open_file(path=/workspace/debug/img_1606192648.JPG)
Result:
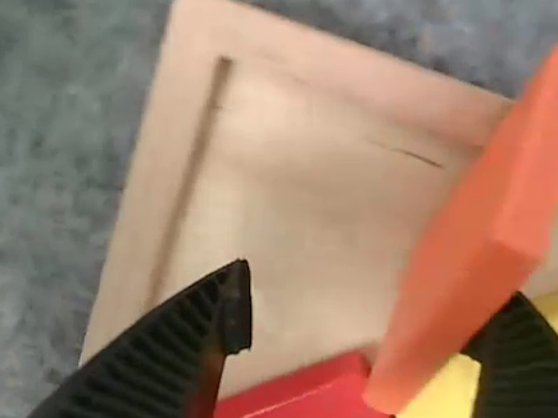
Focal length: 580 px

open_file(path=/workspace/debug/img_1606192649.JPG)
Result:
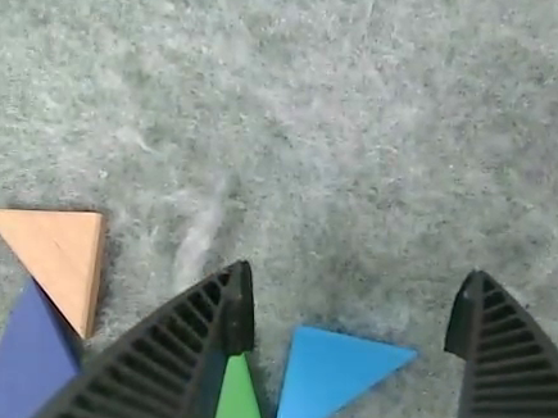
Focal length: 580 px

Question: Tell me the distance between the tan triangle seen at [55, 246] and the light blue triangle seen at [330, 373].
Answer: 9 centimeters

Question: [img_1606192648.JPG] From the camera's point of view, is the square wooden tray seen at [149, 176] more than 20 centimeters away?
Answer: no

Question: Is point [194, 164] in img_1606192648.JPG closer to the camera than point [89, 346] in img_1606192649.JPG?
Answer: yes

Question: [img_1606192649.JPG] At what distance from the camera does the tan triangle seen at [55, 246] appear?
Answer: 18 centimeters

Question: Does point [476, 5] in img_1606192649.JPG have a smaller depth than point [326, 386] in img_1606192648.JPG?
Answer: no

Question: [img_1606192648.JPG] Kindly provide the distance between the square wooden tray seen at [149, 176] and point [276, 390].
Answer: 6 centimeters

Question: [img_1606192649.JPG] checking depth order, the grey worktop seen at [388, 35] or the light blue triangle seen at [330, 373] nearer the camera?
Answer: the light blue triangle

